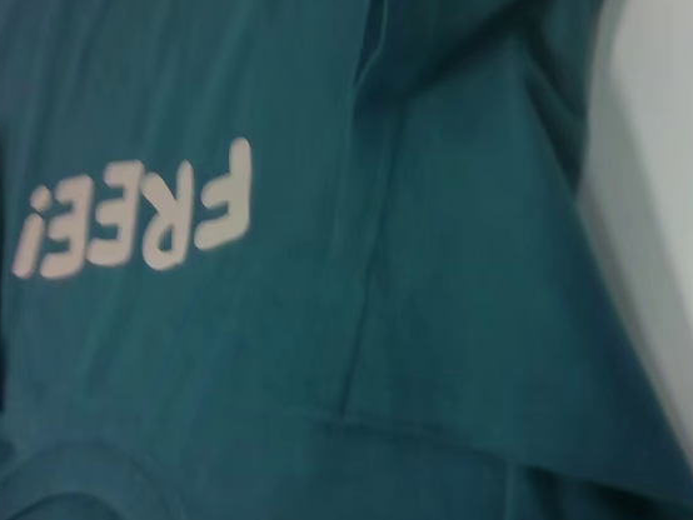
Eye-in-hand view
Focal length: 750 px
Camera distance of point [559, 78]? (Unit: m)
0.252 m or so.
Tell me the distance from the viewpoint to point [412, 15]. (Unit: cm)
That's 25.3 cm.
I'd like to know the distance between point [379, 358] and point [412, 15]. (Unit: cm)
Straight line: 11.9 cm.
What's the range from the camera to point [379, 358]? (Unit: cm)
I'd estimate 27.3 cm.
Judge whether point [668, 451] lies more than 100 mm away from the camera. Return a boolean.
true
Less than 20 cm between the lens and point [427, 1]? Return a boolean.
false
